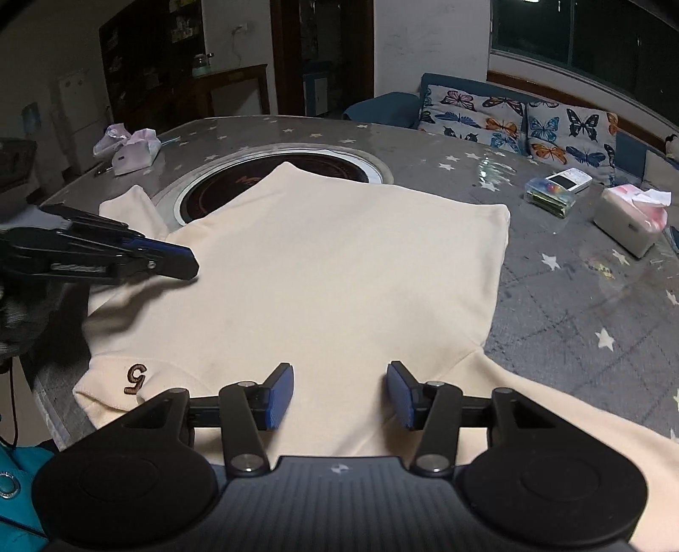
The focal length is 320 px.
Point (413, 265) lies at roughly 23.5 centimeters from the camera.
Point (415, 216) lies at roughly 28.7 centimeters from the camera.
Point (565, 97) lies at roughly 144.5 centimeters from the camera.
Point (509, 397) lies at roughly 7.9 centimeters from the camera.
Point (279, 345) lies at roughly 18.6 centimeters from the camera.
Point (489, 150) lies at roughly 48.3 centimeters from the camera.
